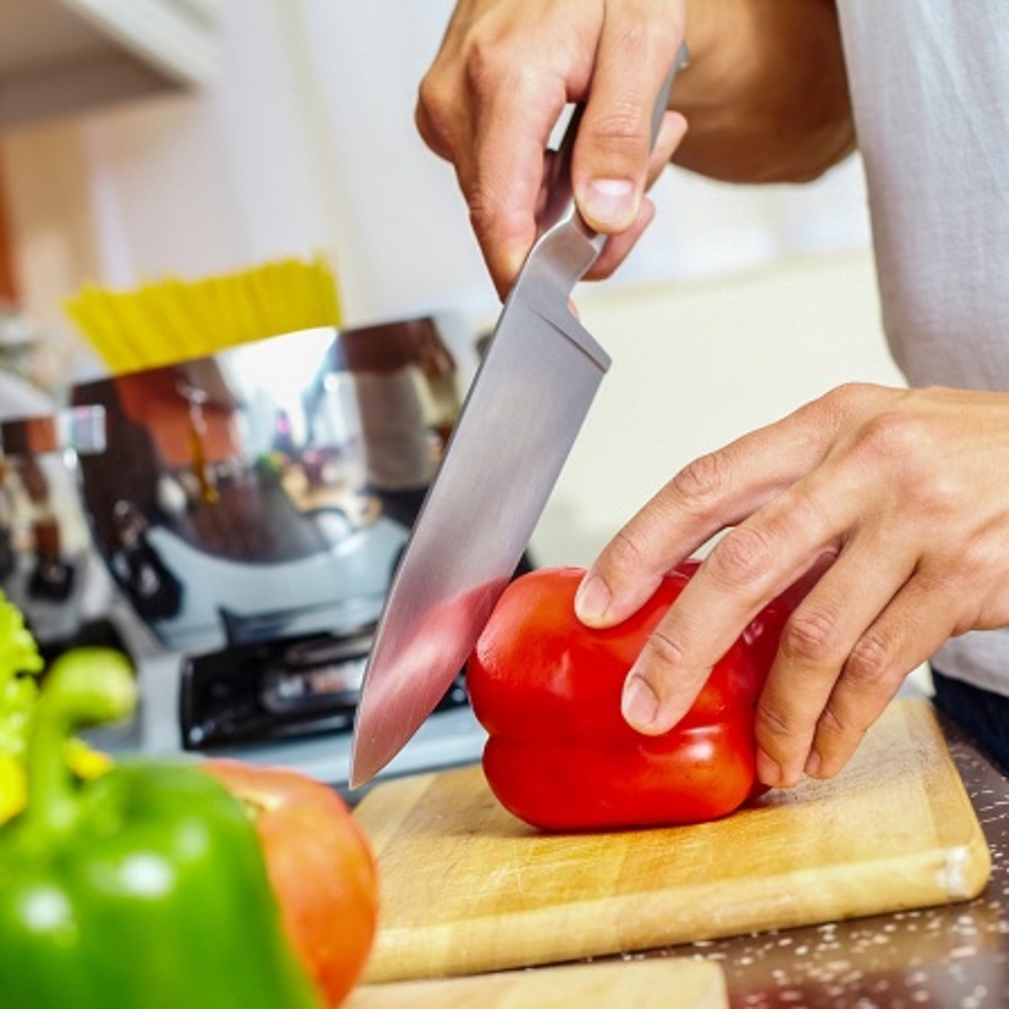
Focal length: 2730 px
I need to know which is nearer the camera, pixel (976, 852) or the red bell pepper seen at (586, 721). Pixel (976, 852)
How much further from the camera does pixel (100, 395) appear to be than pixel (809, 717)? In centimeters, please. 32.6cm
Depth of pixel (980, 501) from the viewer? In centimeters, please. 85.2cm
